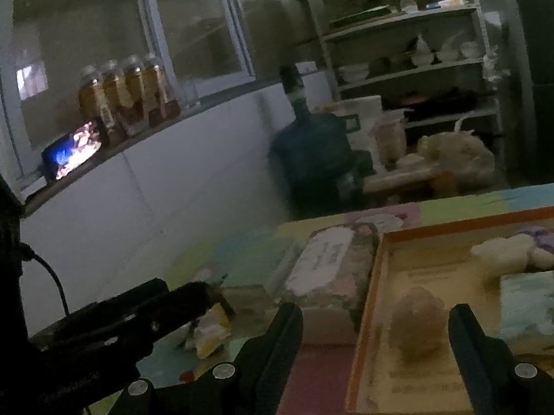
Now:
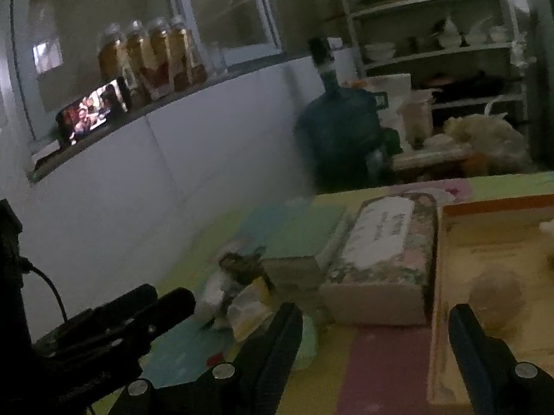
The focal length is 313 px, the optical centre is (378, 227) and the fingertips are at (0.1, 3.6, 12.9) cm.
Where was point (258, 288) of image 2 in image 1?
[217, 313]
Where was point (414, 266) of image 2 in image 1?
[343, 293]
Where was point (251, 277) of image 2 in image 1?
[214, 302]
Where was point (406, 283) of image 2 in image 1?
[334, 308]
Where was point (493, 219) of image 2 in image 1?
[433, 243]
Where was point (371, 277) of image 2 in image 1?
[305, 303]
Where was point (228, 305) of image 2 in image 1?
[195, 327]
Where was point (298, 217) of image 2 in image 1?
[254, 248]
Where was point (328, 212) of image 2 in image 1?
[280, 243]
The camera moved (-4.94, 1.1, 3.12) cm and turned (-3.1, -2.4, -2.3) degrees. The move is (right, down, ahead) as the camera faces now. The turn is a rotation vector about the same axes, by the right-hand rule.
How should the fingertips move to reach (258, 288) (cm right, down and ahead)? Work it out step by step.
Same point in image 1: (217, 313)
Lens distortion: too large to triangulate
Depth: about 25.9 cm
Right of the camera: about -10.6 cm
Down from the camera: about 5.5 cm
From the fingertips = (right, down, depth) - fingertips = (-10.6, 5.5, 25.9) - (0.1, 3.6, 12.9) = (-10.7, 1.9, 13.0) cm
Is that point where the fingertips would close? no
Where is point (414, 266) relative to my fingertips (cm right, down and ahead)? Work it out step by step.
Same point in image 1: (343, 293)
Lens distortion: small
Without the rotation = (343, 293) rotated by (3.1, 2.4, 2.3) degrees = (354, 274)
Parallax in x = 354 - 414 = -60 px
Pixels from centre = 354 - 378 = -24 px
Depth = (focal length * move right - pixels from centre * move ahead) / parallax = (313 * (-4.94) - (-24) * 3.12) / (-60) = (-1546.22 - (-74.88)) / (-60) = -1471.34 / (-60) = 24.5 cm
Right of the camera = (x - centre x) * depth / focal length = (414 - 378) * 24.5 / 313 = 2.8 cm
Down from the camera = (y - centre y) * depth / focal length = (266 - 227) * 24.5 / 313 = 3.1 cm
From the fingertips = (right, down, depth) - fingertips = (2.8, 3.1, 24.5) - (0.1, 3.6, 12.9) = (2.7, -0.5, 11.6) cm
Is that point where the fingertips would close? no
